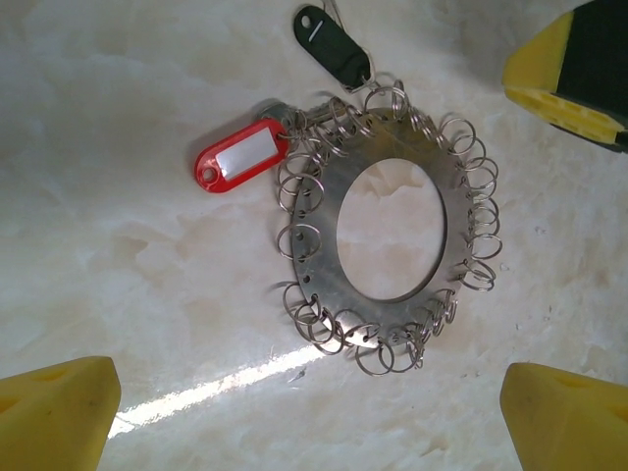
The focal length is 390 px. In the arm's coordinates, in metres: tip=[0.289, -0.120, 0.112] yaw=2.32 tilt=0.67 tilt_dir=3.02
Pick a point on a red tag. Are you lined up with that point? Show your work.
Red tag: at (256, 147)
Spot straight below the gripper: (199, 303)
Offset right in the image ≈ 0.026 m
Offset up in the image ≈ 0.074 m
Image right, in the arm's axes = (cos(yaw), sin(yaw)) = (cos(2.32), sin(2.32)) = (-0.681, 0.732)
Image up, in the arm's axes = (-sin(yaw), cos(yaw)) = (-0.732, -0.681)
Move = offset right * image right + offset up * image up = 0.026 * (-0.681, 0.732) + 0.074 * (-0.732, -0.681) = (-0.072, -0.031) m
Target = tip + move = (0.289, -0.120) + (-0.072, -0.031) = (0.217, -0.151) m
Length of the move = sqrt((-0.072)^2 + (-0.031)^2) = 0.078 m
Lined up (within 0.02 m)? 0.078 >= 0.02, so no
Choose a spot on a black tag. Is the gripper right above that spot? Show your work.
Black tag: at (319, 34)
Spot straight below the gripper: (199, 303)
Offset right in the image ≈ 0.058 m
Offset up in the image ≈ 0.133 m
Image right, in the arm's axes = (cos(yaw), sin(yaw)) = (cos(2.32), sin(2.32)) = (-0.681, 0.732)
Image up, in the arm's axes = (-sin(yaw), cos(yaw)) = (-0.732, -0.681)
Move = offset right * image right + offset up * image up = 0.058 * (-0.681, 0.732) + 0.133 * (-0.732, -0.681) = (-0.137, -0.048) m
Target = tip + move = (0.289, -0.120) + (-0.137, -0.048) = (0.152, -0.168) m
Length of the move = sqrt((-0.137)^2 + (-0.048)^2) = 0.145 m
Lined up (within 0.02 m)? 0.145 >= 0.02, so no
